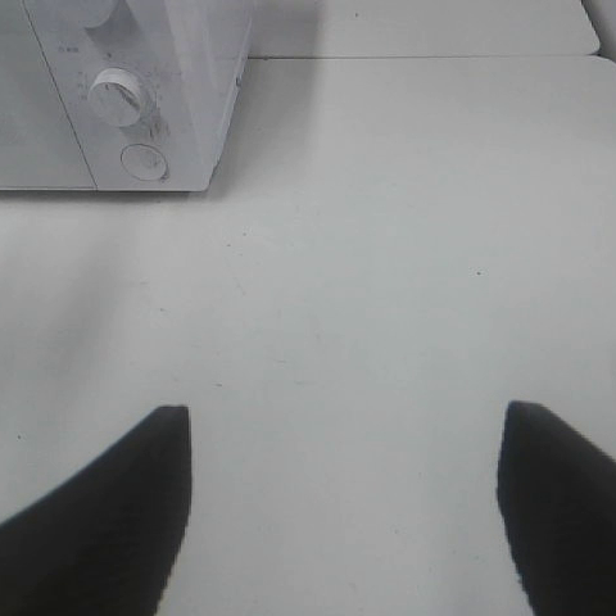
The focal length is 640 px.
how much further forward from the gripper tips to the microwave at <67, 95>
Options: 15 inches | 33 inches | 148 inches | 70 inches
Answer: 15 inches
Please give the horizontal and the vertical move that line up the jaws with the microwave at <67, 95>.
Options: right: 8 inches, up: 1 inch | left: 8 inches, up: 1 inch | right: 8 inches, down: 1 inch | left: 8 inches, down: 1 inch
Answer: left: 8 inches, up: 1 inch
